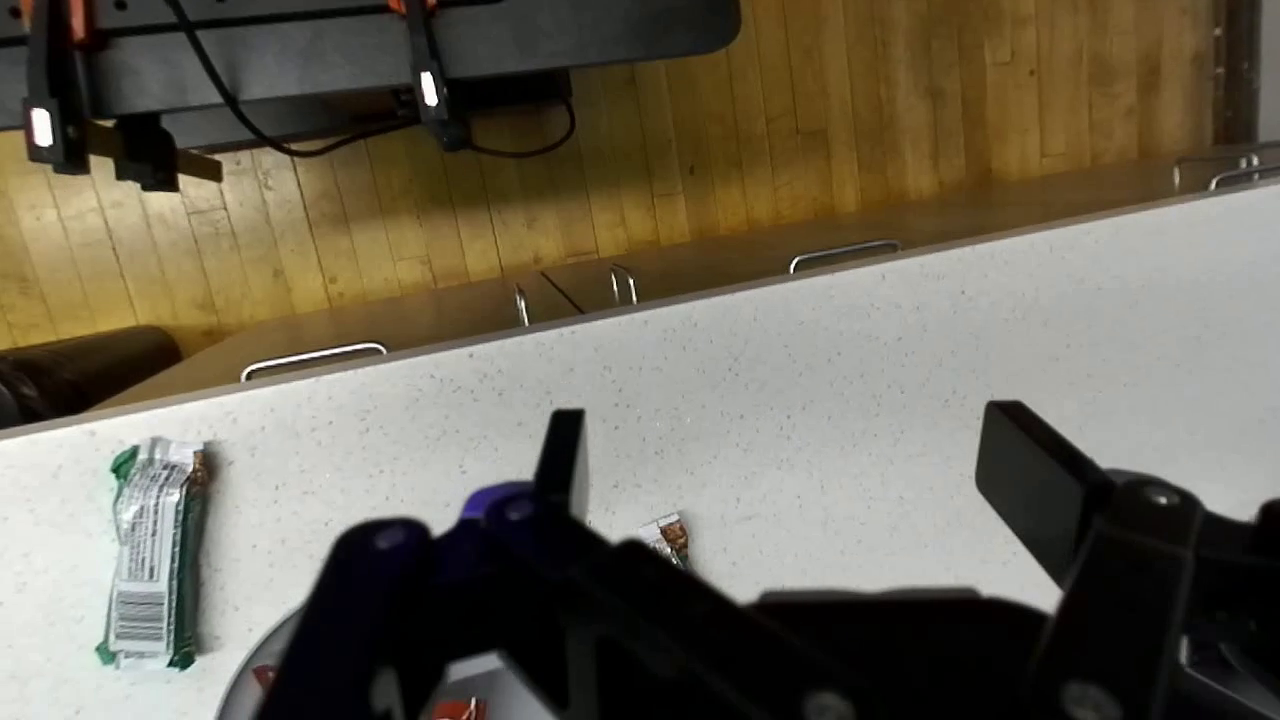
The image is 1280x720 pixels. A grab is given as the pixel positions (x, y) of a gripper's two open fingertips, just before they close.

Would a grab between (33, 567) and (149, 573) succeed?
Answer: No

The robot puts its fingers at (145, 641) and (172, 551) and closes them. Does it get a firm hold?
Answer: No

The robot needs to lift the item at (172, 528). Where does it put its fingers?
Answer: [[107, 555], [218, 558]]

